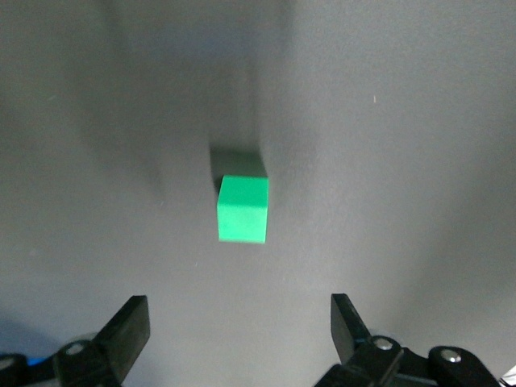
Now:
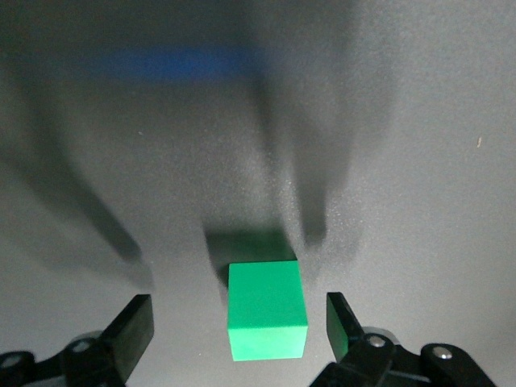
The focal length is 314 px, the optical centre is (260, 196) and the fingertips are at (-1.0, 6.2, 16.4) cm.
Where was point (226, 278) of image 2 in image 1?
[220, 184]
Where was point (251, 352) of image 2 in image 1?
[231, 231]
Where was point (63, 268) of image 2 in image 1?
[110, 168]
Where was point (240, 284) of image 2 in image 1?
[228, 185]
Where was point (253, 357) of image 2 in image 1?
[232, 237]
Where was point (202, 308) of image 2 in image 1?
[202, 216]
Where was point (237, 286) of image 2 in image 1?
[226, 186]
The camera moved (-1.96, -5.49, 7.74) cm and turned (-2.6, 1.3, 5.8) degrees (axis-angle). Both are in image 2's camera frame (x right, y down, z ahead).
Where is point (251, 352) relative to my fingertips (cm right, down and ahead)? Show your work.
Match in image 1: (231, 231)
Lens distortion: small
Without the rotation = (231, 231) rotated by (2.6, -1.3, -5.8) degrees = (227, 220)
Disparity in y = 220 - 352 = -132 px
Pixels from centre = 220 - 196 = 24 px
Depth = (focal length * move down - pixels from centre * move ahead) / disparity = (314 * (-5.49) - 24 * 7.74) / (-132) = (-1723.86 - 185.76) / (-132) = -1909.62 / (-132) = 14.5 cm
Right of the camera = (x - centre x) * depth / focal length = (251 - 260) * 14.5 / 314 = -0.4 cm
Down from the camera = (y - centre y) * depth / focal length = (352 - 196) * 14.5 / 314 = 7.2 cm
From the fingertips = (right, down, depth) - fingertips = (-0.4, 7.2, 14.5) - (-1.0, 6.2, 16.4) = (0.6, 1.0, -1.9) cm
Would closing now pinch that exact spot? yes
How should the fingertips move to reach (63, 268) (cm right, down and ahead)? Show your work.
Match in image 1: (110, 168)
Lens distortion: small
Without the rotation = (110, 168) rotated by (2.6, -1.3, -5.8) degrees = (98, 169)
Disparity in y = 169 - 268 = -99 px
Pixels from centre = 169 - 196 = -27 px
Depth = (focal length * move down - pixels from centre * move ahead) / disparity = (314 * (-5.49) - (-27) * 7.74) / (-99) = (-1723.86 - (-208.98)) / (-99) = -1514.88 / (-99) = 15.3 cm
Right of the camera = (x - centre x) * depth / focal length = (63 - 260) * 15.3 / 314 = -9.6 cm
Down from the camera = (y - centre y) * depth / focal length = (268 - 196) * 15.3 / 314 = 3.5 cm
From the fingertips = (right, down, depth) - fingertips = (-9.6, 3.5, 15.3) - (-1.0, 6.2, 16.4) = (-8.6, -2.7, -1.1) cm
Would closing now pinch that exact spot? no
